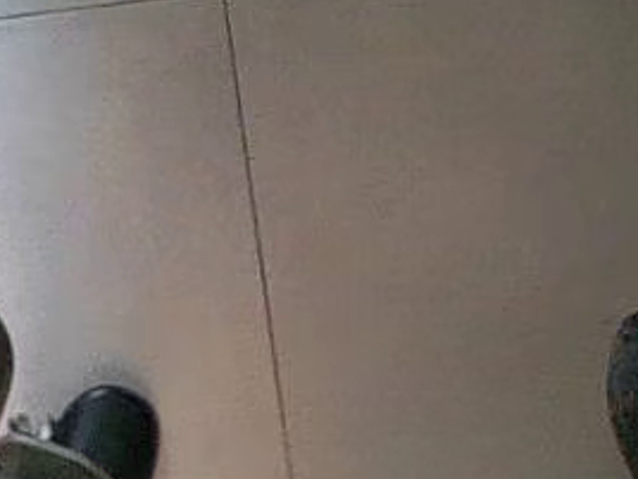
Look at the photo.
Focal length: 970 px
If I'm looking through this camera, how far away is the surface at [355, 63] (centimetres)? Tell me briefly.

The depth is 61.6 cm.

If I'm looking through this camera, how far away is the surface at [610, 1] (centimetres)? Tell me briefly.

The depth is 63.0 cm.

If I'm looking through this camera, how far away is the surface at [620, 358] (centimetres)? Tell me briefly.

The depth is 10.4 cm.

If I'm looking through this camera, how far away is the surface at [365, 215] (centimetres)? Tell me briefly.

The depth is 61.9 cm.

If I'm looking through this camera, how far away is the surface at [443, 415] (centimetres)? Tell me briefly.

The depth is 63.8 cm.

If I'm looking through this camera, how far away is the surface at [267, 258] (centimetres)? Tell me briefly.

The depth is 61.3 cm.

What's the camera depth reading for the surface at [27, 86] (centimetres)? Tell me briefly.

59.5 cm, roughly.

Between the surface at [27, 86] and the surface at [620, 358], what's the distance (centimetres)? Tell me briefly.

It's about 54.7 cm.

